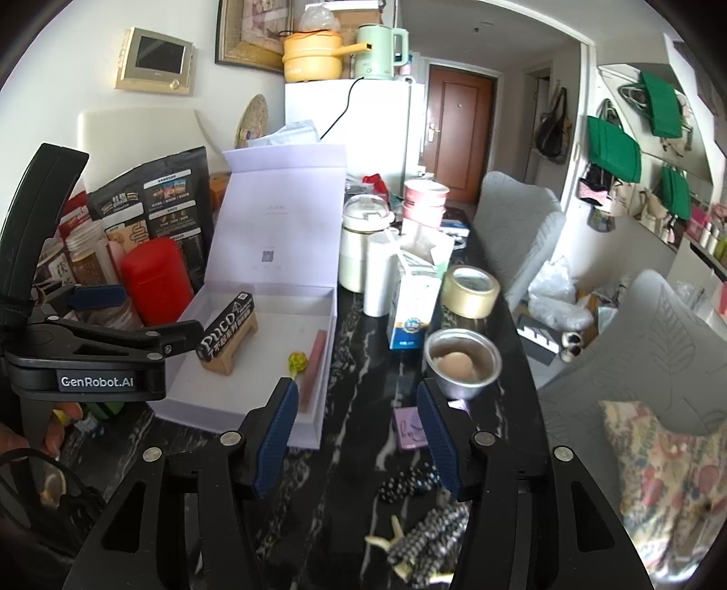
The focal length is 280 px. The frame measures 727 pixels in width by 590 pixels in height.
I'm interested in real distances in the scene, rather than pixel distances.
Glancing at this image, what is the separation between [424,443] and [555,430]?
0.322 meters

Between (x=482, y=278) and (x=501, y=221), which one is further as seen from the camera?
(x=501, y=221)

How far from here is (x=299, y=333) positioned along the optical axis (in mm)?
412

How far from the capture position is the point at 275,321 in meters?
0.430

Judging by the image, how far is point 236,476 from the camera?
63 millimetres

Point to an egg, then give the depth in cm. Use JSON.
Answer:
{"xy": [461, 363], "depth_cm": 33.3}

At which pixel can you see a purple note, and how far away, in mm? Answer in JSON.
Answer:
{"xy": [411, 429], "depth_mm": 284}

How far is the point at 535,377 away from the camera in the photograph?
1.264 meters

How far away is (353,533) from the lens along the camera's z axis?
0.669 feet

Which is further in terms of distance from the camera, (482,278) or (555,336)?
(555,336)

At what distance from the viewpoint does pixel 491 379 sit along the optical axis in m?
0.287

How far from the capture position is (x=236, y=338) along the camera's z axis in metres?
0.351

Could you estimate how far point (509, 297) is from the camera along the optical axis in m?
0.545

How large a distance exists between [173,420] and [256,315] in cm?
21.9

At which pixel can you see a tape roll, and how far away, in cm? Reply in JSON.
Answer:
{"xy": [470, 291], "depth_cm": 43.8}

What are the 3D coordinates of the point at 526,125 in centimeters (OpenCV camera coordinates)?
(176.5, -193.2, 205.4)

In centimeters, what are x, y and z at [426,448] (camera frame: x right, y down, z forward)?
(7.7, 15.5, 27.9)

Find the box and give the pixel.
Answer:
(314, 409)

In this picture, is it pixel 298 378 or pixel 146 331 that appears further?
pixel 298 378

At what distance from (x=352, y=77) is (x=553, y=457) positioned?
3.828 ft

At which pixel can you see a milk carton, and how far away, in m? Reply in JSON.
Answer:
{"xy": [411, 309], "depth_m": 0.354}

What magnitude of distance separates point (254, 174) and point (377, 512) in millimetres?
548
